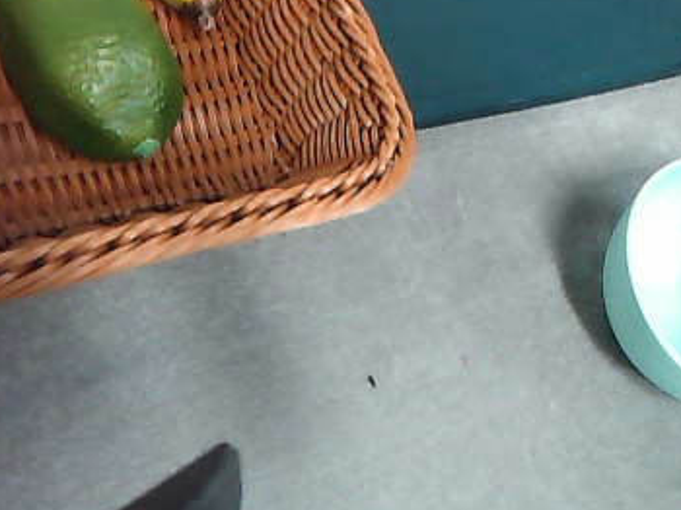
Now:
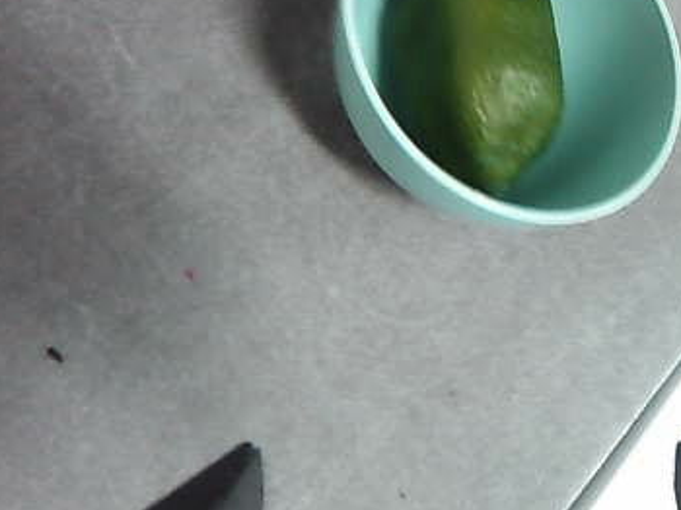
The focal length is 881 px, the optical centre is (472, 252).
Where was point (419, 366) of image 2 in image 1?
[602, 483]
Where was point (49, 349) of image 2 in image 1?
[370, 376]
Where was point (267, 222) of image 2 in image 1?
[521, 343]
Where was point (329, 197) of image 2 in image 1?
[566, 340]
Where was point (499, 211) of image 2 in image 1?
out of view
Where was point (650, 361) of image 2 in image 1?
out of view
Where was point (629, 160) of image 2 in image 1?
out of view
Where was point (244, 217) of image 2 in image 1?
[507, 334]
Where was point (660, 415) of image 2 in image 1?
out of view
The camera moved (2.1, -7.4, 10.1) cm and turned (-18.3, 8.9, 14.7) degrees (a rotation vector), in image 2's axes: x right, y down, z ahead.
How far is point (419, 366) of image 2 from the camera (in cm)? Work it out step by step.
Same point in image 1: (602, 483)
Lens distortion: small
With the camera's turn undone = (602, 483) rotated by (18.3, -8.9, -14.7) degrees = (480, 176)
Shift in y = 176 - 366 = -190 px
Pixels from centre = 176 - 252 = -76 px
Depth = (focal length * move down - pixels from centre * move ahead) / shift = (881 * (-7.4) - (-76) * 10.1) / (-190) = (-6519.4 - (-767.6)) / (-190) = -5751.8 / (-190) = 30.3 cm
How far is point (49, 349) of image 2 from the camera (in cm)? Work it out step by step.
Same point in image 1: (370, 376)
Lens distortion: small
With the camera's turn undone = (370, 376) rotated by (18.3, -8.9, -14.7) degrees = (227, 135)
Shift in y = 135 - 349 = -214 px
Pixels from centre = 135 - 252 = -117 px
Depth = (focal length * move down - pixels from centre * move ahead) / shift = (881 * (-7.4) - (-117) * 10.1) / (-214) = (-6519.4 - (-1181.7)) / (-214) = -5337.7 / (-214) = 24.9 cm
